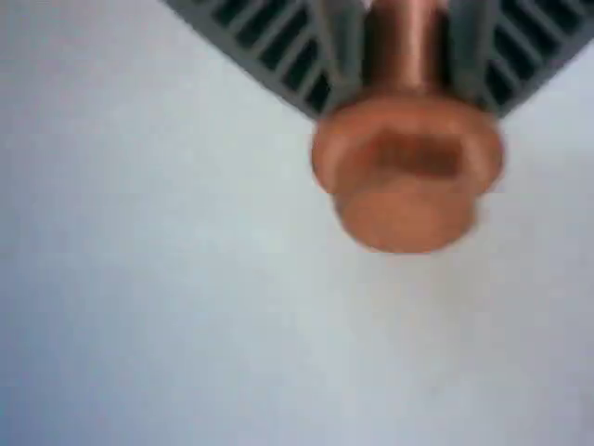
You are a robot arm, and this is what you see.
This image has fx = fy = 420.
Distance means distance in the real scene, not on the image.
How far from the spot at pixel column 222, row 181 is the spot at pixel column 80, row 222? 4.9 centimetres
Give me the direct distance from the spot at pixel column 284, row 386 to the spot at pixel column 330, row 308. 4.8 centimetres
9.7 centimetres — is the spot at pixel column 284, row 386 closer than that to the camera? Nope
I'm trying to figure out if the spot at pixel column 325, row 413 or the spot at pixel column 80, row 222 is closer to the camera. Which? The spot at pixel column 80, row 222
What's the z-distance of the spot at pixel column 330, row 308 from the camera? 15.2 centimetres
